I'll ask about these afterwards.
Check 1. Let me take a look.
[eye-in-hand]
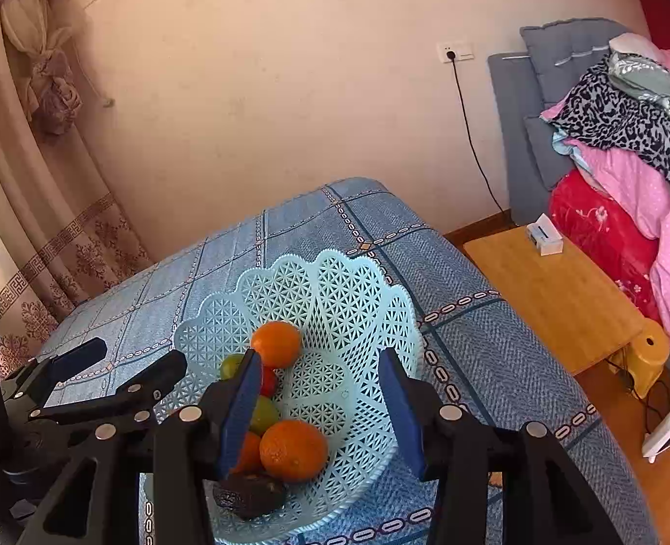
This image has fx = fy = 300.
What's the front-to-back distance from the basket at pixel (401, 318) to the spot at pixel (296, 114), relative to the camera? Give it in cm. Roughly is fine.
84 cm
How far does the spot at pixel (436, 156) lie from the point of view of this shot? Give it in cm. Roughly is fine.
120 cm
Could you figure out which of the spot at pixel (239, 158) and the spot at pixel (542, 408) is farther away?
the spot at pixel (239, 158)
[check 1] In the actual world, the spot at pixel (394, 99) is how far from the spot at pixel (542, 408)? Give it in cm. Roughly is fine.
119 cm
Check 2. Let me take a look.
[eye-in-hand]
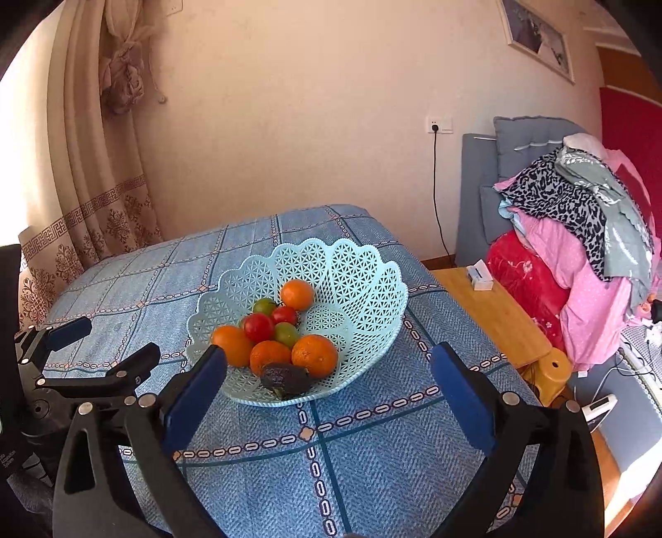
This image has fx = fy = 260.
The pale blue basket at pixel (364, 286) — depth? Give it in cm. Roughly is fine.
28 cm
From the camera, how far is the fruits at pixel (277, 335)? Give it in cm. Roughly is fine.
23 cm
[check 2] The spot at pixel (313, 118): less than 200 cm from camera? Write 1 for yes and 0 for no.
1
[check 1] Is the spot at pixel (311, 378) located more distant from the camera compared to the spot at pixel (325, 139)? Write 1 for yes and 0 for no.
0
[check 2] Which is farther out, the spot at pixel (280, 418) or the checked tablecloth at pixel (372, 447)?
the spot at pixel (280, 418)
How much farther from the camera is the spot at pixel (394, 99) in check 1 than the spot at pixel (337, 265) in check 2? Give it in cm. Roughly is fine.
73 cm
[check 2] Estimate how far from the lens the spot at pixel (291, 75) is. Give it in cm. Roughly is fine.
90 cm
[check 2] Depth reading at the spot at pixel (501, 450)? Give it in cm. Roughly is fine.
4 cm
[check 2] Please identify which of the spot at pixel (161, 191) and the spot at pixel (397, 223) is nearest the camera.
the spot at pixel (161, 191)
